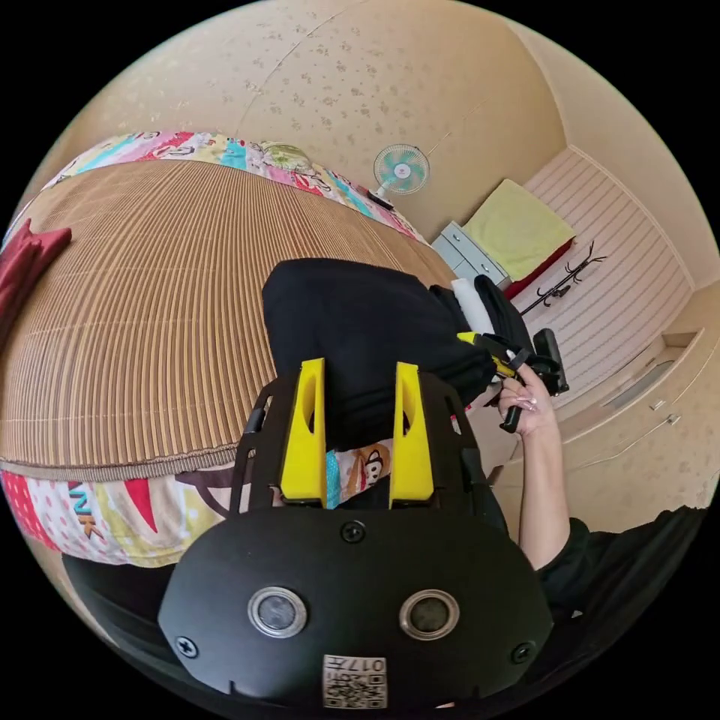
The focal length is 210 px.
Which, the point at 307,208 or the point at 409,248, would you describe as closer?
the point at 307,208

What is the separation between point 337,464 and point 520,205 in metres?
3.001

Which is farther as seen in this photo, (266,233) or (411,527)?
(266,233)

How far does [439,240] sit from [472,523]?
287.0cm

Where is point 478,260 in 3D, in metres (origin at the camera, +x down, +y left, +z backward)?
(-1.178, -1.273, -1.954)

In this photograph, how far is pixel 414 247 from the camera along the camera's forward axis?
3.329ft

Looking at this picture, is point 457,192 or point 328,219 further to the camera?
point 457,192

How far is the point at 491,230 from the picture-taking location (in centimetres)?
189.3

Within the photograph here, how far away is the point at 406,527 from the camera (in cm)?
4.7

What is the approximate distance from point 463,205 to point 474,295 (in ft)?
7.463

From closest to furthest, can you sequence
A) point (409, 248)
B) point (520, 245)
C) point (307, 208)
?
point (307, 208)
point (409, 248)
point (520, 245)

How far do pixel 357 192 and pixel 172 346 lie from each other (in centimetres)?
161.9

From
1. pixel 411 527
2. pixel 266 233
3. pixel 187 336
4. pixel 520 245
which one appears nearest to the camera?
pixel 411 527

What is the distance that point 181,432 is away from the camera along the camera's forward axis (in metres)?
0.143

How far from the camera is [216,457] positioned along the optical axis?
14.9 centimetres

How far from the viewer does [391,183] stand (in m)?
1.279

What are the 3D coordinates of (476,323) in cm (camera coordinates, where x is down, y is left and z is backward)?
(-14.2, -36.6, -61.8)

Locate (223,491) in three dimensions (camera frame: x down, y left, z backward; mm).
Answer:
(106, 119, -139)

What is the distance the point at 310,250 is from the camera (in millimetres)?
427

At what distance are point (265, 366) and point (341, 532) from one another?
0.221 metres

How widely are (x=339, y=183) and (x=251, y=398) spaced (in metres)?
1.592

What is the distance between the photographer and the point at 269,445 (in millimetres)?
74

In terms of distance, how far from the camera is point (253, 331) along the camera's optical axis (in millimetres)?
248
